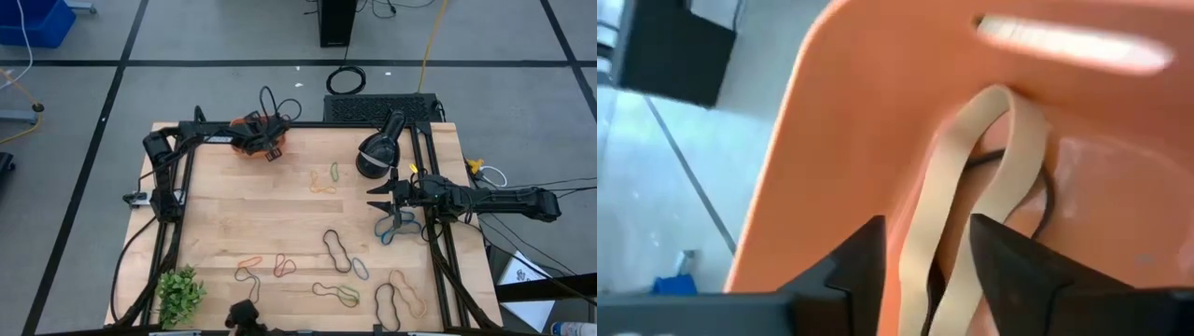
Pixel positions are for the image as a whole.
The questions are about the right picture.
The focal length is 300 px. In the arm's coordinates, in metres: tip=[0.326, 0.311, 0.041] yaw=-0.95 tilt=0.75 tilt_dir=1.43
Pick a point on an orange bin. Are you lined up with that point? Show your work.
Orange bin: at (868, 122)
Going straight down, the gripper lands at: (965, 221)
Gap right in the image ≈ -0.027 m
Gap up in the image ≈ 0.043 m
Image right, in the arm's axes = (cos(yaw), sin(yaw)) = (cos(-0.95), sin(-0.95)) = (0.582, -0.813)
Image up, in the arm's axes = (-sin(yaw), cos(yaw)) = (0.813, 0.582)
Move = gap right × image right + gap up × image up = -0.027 × (0.582, -0.813) + 0.043 × (0.813, 0.582) = (0.019, 0.047) m
Goal = tip + move = (0.326, 0.311) + (0.019, 0.047) = (0.345, 0.358) m
Length of the move = √(0.019² + 0.047²) = 0.051 m
Lined up (within 0.02 m)? 0.051 ≥ 0.02, so no
